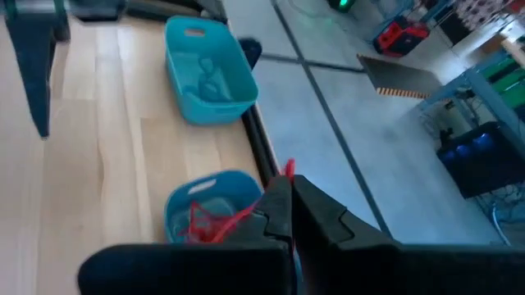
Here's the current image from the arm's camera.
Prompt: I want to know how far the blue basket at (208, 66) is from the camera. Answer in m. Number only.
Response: 0.430

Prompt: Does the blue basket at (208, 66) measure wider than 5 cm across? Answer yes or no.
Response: yes

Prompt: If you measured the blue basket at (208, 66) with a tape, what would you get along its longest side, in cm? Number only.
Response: 16.4

